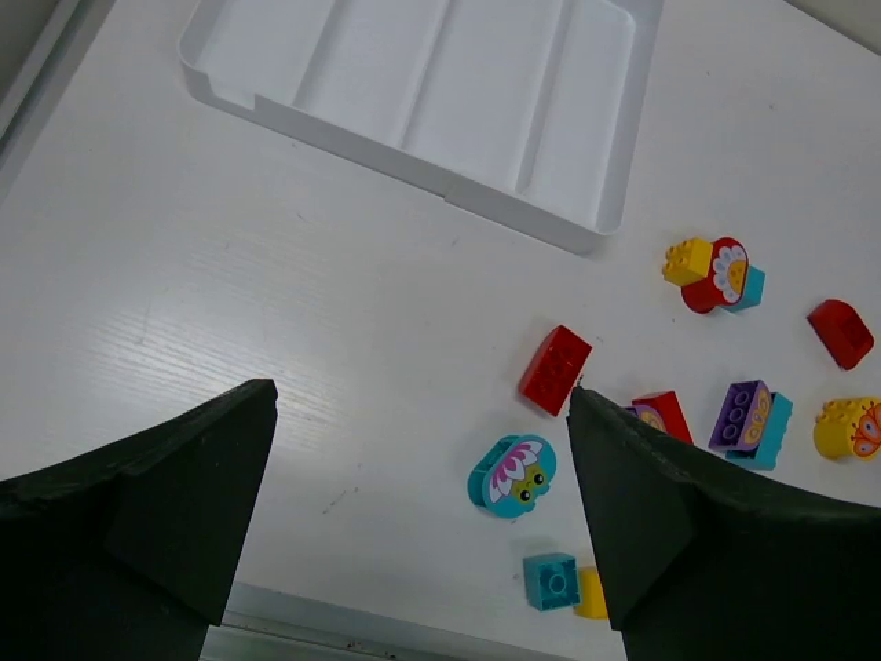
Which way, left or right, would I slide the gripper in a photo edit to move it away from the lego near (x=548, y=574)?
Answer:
left
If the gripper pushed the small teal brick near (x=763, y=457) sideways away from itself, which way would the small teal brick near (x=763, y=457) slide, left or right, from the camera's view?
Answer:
right
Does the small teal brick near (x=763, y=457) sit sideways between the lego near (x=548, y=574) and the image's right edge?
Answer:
yes
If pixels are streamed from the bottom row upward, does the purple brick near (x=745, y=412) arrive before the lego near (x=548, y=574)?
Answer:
no
